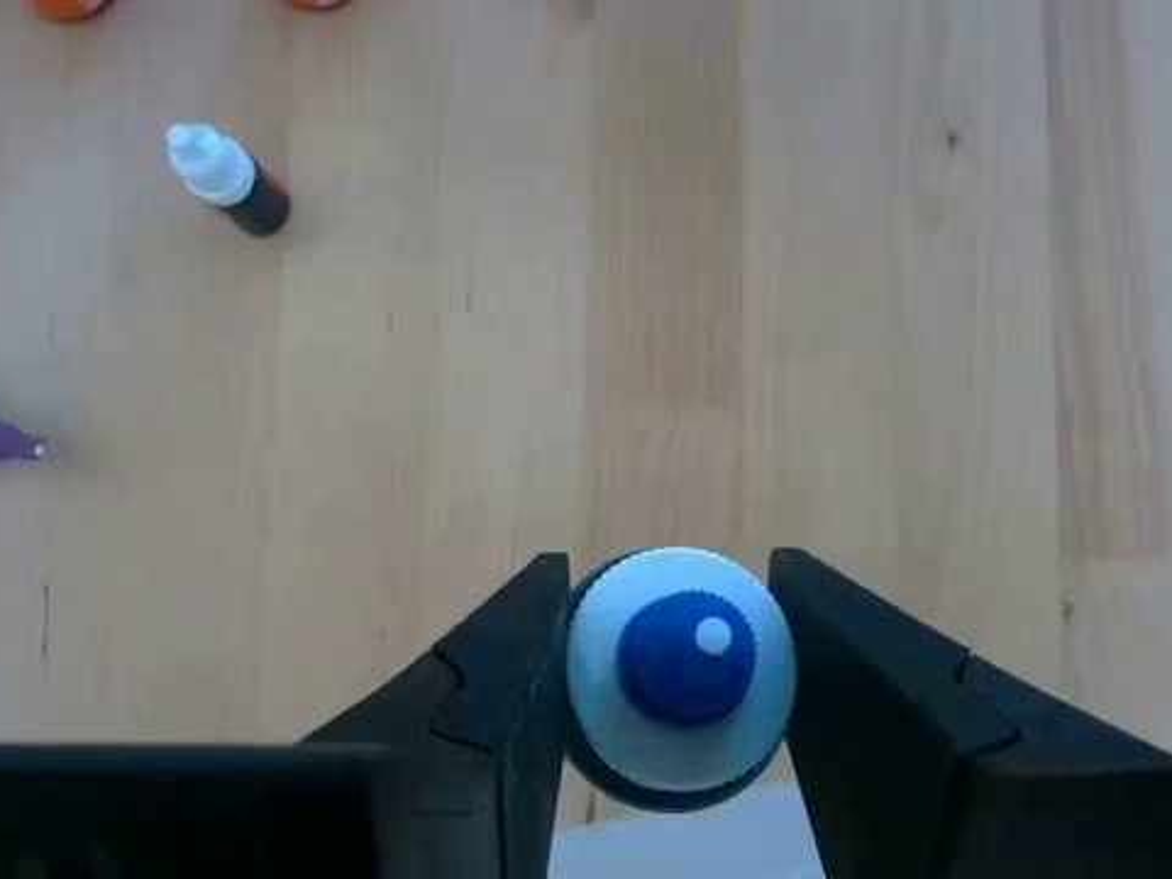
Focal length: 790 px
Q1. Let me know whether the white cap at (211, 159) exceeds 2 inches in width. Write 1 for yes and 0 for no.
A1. 0

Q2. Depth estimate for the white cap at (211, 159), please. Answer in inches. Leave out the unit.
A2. 8

